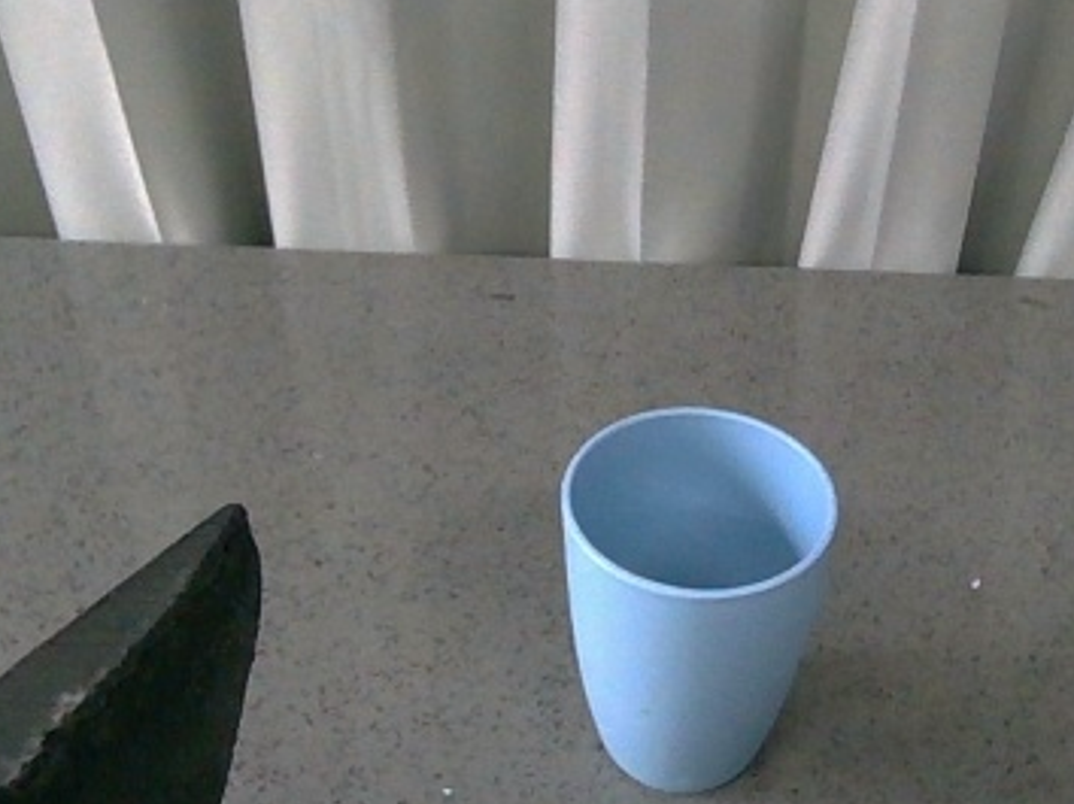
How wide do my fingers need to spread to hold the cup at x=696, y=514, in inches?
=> around 2.7in
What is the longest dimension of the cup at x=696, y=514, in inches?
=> around 4.6in
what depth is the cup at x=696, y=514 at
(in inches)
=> around 15.6in
